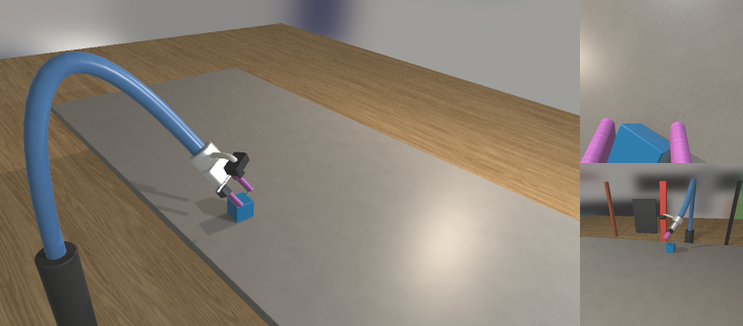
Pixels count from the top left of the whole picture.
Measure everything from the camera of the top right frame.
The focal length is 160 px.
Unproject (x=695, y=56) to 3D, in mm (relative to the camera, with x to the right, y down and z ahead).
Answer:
(47, -34, 228)

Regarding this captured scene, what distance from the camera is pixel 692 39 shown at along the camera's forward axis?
235 mm

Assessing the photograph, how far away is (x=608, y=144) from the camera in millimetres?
111

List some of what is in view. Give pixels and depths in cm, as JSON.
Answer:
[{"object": "block", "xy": [639, 145], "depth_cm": 16.5}]

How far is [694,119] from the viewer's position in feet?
0.685

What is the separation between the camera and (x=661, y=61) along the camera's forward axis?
24.1cm

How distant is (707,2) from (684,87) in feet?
0.434

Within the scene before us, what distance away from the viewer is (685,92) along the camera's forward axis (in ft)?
0.723

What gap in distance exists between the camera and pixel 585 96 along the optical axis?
0.266 meters

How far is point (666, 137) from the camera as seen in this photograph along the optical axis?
0.699ft

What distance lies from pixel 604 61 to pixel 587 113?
91 millimetres

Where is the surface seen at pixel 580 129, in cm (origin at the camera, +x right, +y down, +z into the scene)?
(-13.1, 7.7, 25.4)

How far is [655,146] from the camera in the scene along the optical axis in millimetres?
163
